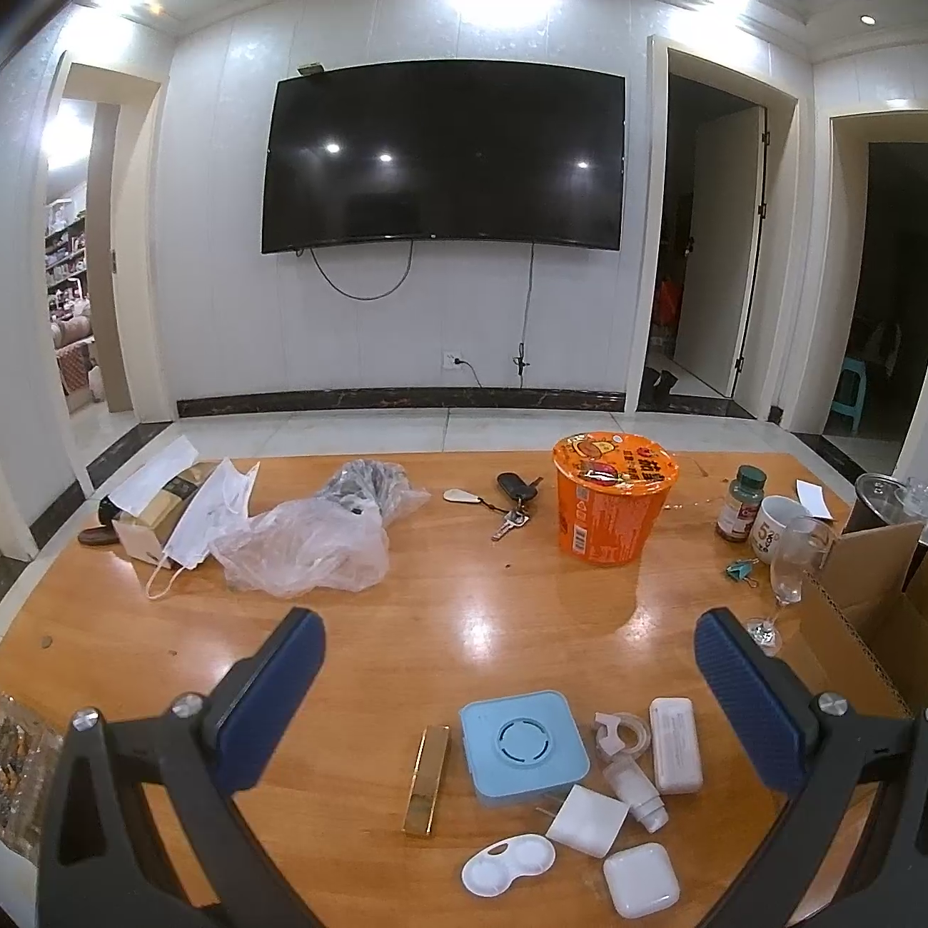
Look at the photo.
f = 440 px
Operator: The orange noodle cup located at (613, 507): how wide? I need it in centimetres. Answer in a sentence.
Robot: The real width of the orange noodle cup located at (613, 507) is roughly 11.7 cm.
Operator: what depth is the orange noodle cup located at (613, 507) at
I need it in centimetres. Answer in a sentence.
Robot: The orange noodle cup located at (613, 507) lies at roughly 42.3 cm from the camera.
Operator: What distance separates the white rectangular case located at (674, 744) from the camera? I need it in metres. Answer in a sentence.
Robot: Measured from the camera, the white rectangular case located at (674, 744) is 0.269 m away.
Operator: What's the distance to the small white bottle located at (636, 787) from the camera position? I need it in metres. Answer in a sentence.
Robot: The small white bottle located at (636, 787) lies at roughly 0.237 m from the camera.
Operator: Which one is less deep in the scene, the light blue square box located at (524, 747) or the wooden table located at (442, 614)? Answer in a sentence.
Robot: Between the light blue square box located at (524, 747) and the wooden table located at (442, 614), the lens is nearest to the light blue square box.
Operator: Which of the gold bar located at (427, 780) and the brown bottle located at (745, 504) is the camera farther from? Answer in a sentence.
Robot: Comparing how far the gold bar located at (427, 780) and the brown bottle located at (745, 504) are from the camera, the farther is the brown bottle.
